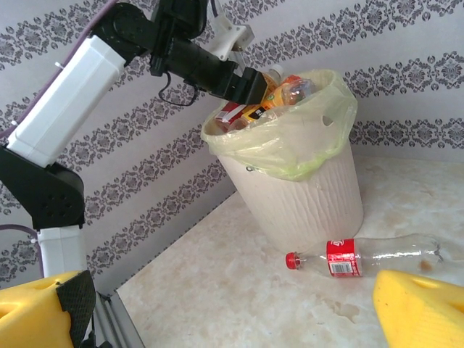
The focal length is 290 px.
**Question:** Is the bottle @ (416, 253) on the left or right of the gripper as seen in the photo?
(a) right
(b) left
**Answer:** (a) right

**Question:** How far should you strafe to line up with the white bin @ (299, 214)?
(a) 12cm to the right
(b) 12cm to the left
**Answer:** (a) 12cm to the right

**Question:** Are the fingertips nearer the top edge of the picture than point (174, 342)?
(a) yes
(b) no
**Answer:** (a) yes

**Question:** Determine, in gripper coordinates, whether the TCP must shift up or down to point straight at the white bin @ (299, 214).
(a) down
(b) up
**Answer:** (a) down

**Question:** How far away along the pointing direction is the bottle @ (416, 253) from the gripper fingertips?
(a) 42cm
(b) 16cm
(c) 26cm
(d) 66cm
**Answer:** (c) 26cm

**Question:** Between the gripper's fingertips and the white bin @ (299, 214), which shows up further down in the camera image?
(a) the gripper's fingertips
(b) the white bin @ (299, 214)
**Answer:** (a) the gripper's fingertips

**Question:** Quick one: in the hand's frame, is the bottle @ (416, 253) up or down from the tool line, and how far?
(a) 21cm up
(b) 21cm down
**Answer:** (b) 21cm down

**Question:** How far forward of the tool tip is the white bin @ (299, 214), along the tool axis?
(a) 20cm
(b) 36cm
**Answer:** (b) 36cm

